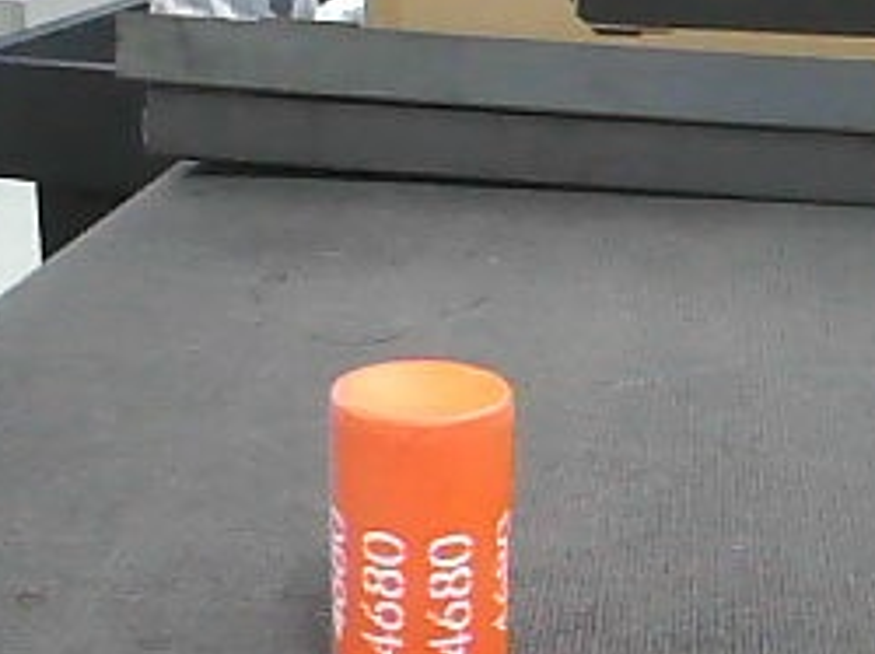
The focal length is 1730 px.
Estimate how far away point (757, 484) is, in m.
0.58
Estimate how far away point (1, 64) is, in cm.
132.7
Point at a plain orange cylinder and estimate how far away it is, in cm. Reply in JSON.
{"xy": [421, 428], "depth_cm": 40.8}
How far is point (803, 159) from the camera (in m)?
0.91
